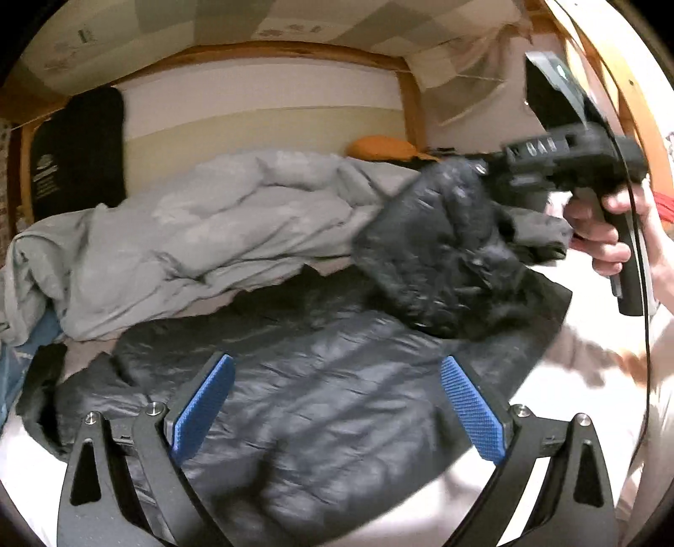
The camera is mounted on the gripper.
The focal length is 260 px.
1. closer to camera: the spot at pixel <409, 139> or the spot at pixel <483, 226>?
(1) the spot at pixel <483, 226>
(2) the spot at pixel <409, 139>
1
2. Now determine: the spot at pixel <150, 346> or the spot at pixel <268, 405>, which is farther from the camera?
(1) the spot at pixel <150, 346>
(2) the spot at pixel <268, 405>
1
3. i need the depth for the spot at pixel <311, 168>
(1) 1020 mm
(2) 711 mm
2
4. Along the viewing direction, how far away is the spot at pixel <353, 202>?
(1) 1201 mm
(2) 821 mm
2
